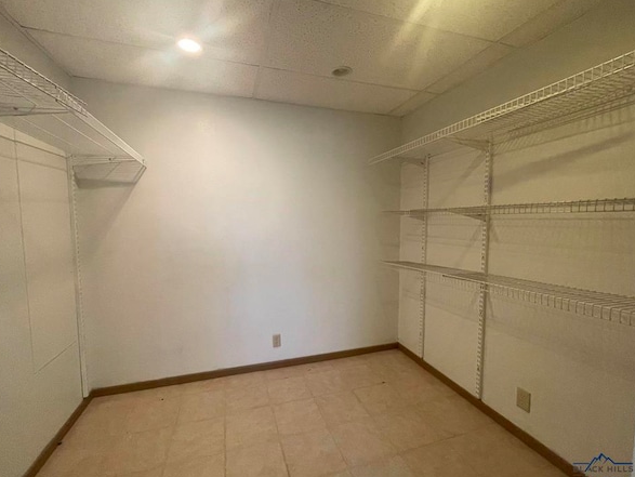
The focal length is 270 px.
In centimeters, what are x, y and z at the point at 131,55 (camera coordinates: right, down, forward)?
(-112, -109, 162)

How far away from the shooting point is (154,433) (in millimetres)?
1692

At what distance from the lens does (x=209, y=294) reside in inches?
87.8

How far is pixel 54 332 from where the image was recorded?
164cm

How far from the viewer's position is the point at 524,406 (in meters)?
1.64

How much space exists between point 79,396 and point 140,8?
243 cm

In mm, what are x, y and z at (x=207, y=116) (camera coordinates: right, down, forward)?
(-874, -963, 2144)

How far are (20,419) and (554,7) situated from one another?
3.24 meters

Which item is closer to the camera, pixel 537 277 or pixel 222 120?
pixel 537 277

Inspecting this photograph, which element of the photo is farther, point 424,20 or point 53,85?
point 424,20

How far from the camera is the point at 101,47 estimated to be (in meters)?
1.53

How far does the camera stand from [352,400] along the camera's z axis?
2.02 m

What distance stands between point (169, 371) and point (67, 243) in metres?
1.21

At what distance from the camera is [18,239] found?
1.38m

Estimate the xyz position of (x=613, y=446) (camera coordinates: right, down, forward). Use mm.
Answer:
(1348, 947, 1263)

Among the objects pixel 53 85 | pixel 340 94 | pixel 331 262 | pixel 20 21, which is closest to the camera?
pixel 53 85

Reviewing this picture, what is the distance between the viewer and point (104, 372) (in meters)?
2.03

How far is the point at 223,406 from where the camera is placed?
1943 millimetres

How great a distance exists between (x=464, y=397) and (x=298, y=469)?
1336 millimetres

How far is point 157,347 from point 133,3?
7.12 ft

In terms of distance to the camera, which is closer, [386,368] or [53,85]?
[53,85]

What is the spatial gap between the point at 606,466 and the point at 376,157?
2243 millimetres

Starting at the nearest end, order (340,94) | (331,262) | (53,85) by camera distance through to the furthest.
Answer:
1. (53,85)
2. (340,94)
3. (331,262)
